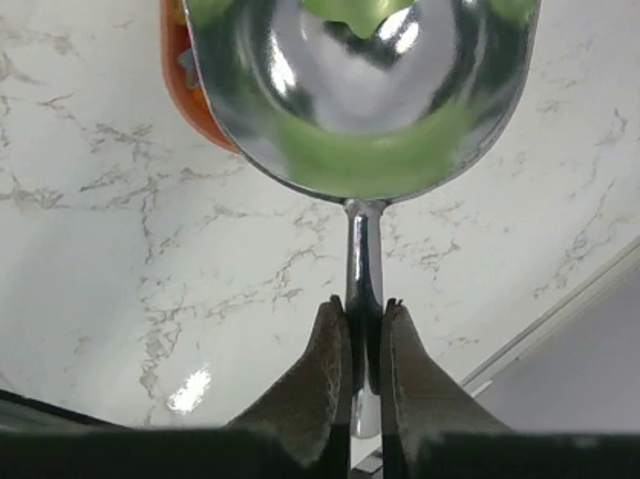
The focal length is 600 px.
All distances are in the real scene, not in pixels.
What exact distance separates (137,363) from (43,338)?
56mm

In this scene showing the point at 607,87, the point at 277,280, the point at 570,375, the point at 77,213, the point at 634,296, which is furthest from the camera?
the point at 570,375

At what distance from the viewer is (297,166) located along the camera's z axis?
0.133 m

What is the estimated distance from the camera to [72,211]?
0.317m

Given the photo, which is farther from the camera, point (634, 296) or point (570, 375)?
point (570, 375)

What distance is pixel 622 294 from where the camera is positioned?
1.230 feet

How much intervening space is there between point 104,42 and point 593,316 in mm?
330

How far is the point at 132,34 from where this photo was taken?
0.855 feet

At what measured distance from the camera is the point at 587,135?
11.57 inches

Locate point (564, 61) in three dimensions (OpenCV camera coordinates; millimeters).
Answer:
(114, -83, 270)

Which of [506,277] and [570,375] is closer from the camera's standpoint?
[506,277]

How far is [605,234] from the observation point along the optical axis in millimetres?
335

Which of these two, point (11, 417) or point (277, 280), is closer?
point (277, 280)

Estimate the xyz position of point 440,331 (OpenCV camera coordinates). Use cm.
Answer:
(7.8, 5.9, 38.2)

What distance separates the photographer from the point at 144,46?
10.39 inches

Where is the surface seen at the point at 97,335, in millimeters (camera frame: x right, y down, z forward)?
(-133, 58, 375)

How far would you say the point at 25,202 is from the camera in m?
0.313

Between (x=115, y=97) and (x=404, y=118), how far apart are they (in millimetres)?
189

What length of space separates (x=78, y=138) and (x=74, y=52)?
0.042 m

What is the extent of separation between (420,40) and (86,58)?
19.3cm

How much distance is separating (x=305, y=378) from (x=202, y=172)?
0.725ft

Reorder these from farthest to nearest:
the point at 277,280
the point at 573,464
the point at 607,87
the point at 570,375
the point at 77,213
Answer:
the point at 570,375
the point at 277,280
the point at 77,213
the point at 607,87
the point at 573,464

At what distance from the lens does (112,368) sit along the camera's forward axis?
15.50 inches
